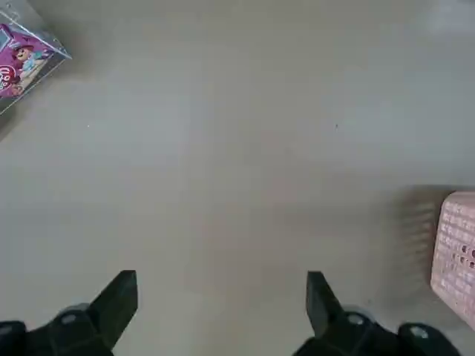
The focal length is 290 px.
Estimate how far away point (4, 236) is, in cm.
61.9
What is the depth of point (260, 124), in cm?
58.6
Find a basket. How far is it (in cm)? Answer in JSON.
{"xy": [456, 252], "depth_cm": 53.6}
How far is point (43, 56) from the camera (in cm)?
52.3
